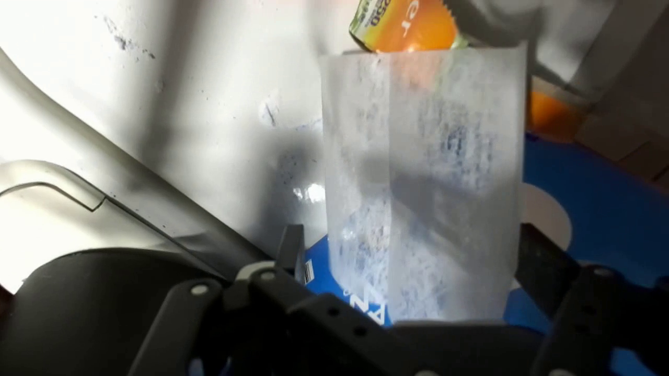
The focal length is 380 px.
1. For the surface at column 626, row 285 and the surface at column 567, row 317, which is farther from the camera?
The surface at column 626, row 285
2. Estimate the camera's range to the surface at column 86, row 56.
10.5 in
3. Is the surface at column 549, row 163 nearer than 14 in to the camera or not?
Yes
